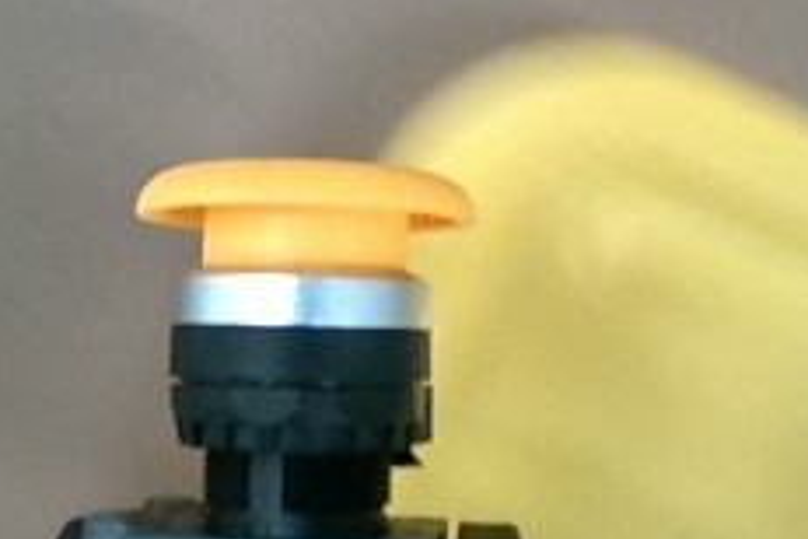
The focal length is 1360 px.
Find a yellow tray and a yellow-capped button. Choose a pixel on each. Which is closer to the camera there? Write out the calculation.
Yellow tray: at (785, 390), depth ≈ 23.6 cm
Yellow-capped button: at (264, 215), depth ≈ 14.8 cm
Depths: 14.8 < 23.6
Closer to the camera: yellow-capped button
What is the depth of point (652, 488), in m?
0.240
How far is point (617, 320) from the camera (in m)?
0.236
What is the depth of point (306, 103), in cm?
23.5
